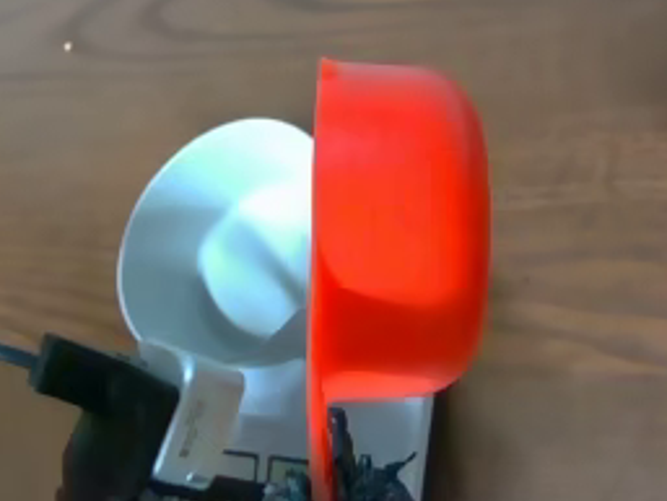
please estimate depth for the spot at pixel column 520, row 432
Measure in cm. About 36.6cm
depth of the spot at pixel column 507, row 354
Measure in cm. About 38.2cm
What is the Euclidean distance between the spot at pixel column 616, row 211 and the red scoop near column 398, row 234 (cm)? About 30.3cm
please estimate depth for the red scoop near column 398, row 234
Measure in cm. About 10.4cm
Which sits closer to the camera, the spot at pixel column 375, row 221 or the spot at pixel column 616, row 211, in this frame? The spot at pixel column 375, row 221
